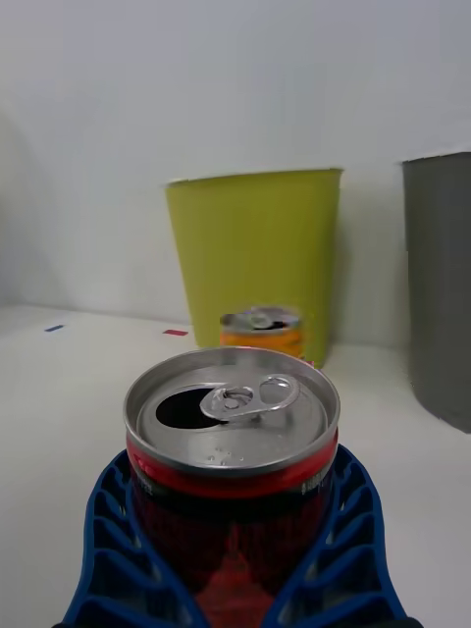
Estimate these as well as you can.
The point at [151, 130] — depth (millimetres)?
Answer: 574
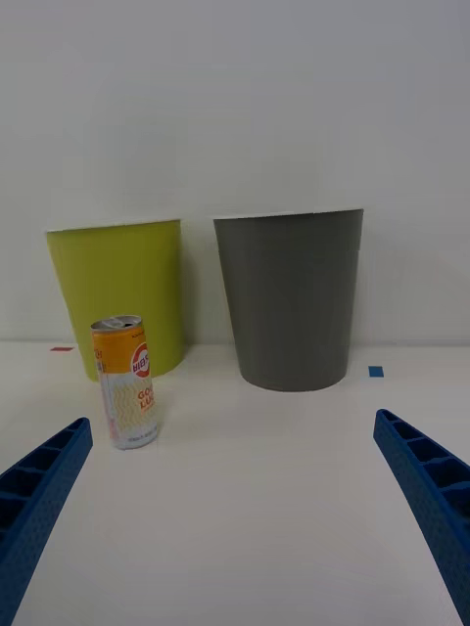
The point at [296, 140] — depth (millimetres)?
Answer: 577
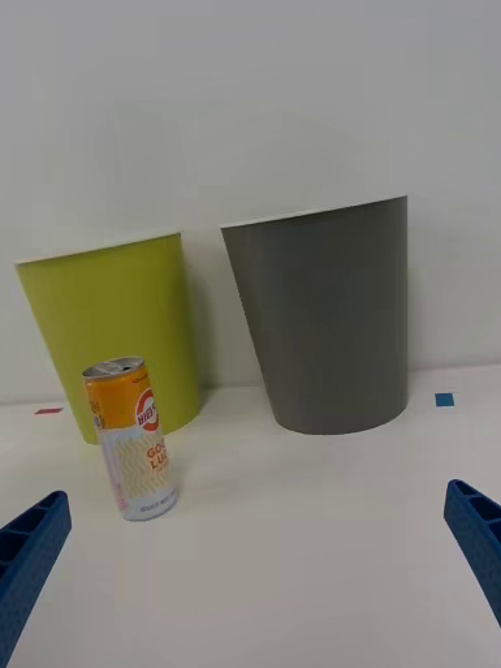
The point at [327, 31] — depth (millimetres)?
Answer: 583
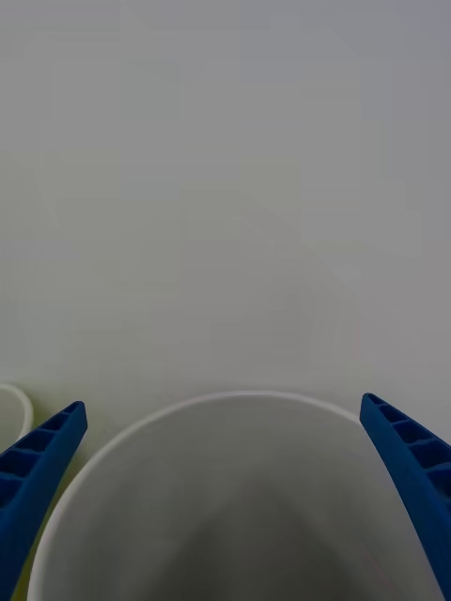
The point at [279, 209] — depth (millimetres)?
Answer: 230
